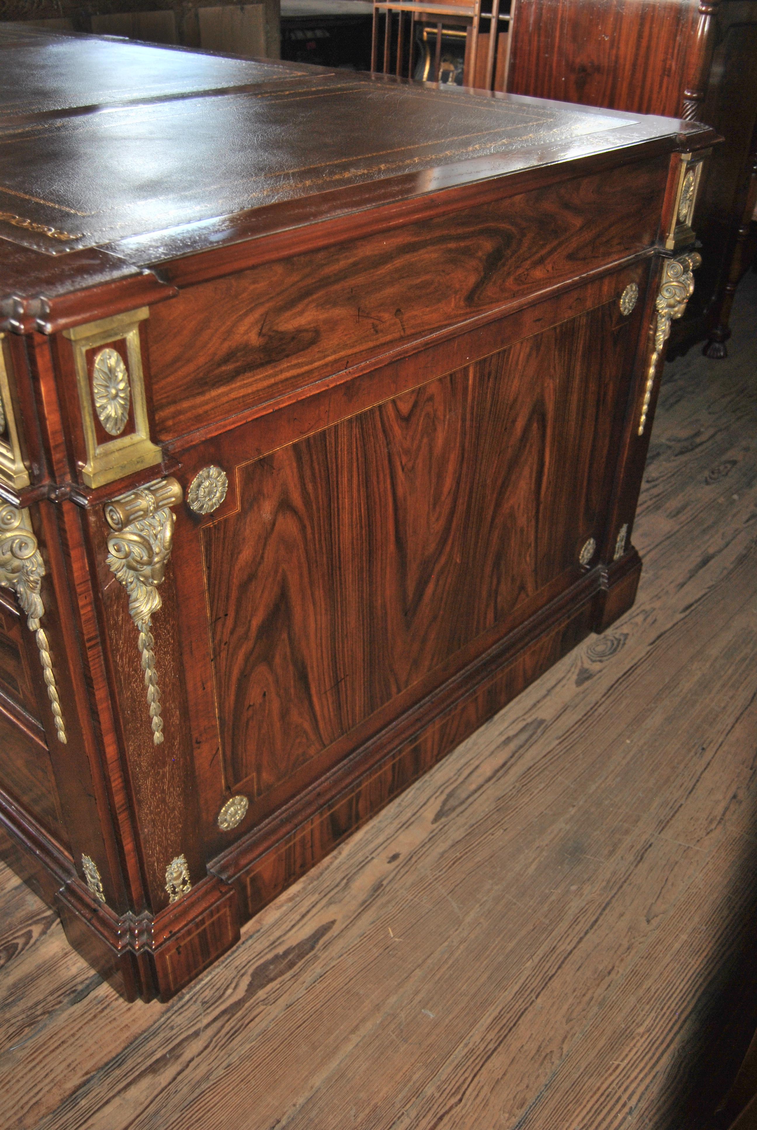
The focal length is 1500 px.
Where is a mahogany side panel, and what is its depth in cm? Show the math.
Position in the image: (404, 539)
Edges: (217, 712), (631, 332)
Size in the image = √((631 − 217)² + (712 − 332)²) = 562 px
Actual size ≈ 70.4 cm
Depth = focal length × actual size ÷ size in the image = 1500 × 70.4 ÷ 562 = 187.9 cm
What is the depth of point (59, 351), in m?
1.353
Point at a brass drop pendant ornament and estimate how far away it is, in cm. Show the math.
Position in the image: (144, 568)
Edges: (142, 489), (157, 745)
Size in the image = √((157 − 142)² + (745 − 489)²) = 256 px
Actual size ≈ 25.2 cm
Depth = focal length × actual size ÷ size in the image = 1500 × 25.2 ÷ 256 = 147.7 cm
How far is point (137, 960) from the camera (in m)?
1.743
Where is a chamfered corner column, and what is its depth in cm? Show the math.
Position in the image: (648, 384)
Edges: (604, 628), (689, 154)
Size in the image = √((689 − 604)² + (628 − 154)²) = 482 px
Actual size ≈ 70.7 cm
Depth = focal length × actual size ÷ size in the image = 1500 × 70.7 ÷ 482 = 220.0 cm
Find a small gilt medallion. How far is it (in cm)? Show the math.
Position in the image: (111, 390)
Edges: (108, 349), (114, 434)
Size in the image = √((114 − 108)² + (434 − 349)²) = 85 px
Actual size ≈ 7.9 cm
Depth = focal length × actual size ÷ size in the image = 1500 × 7.9 ÷ 85 = 139.4 cm
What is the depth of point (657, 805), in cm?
207.9
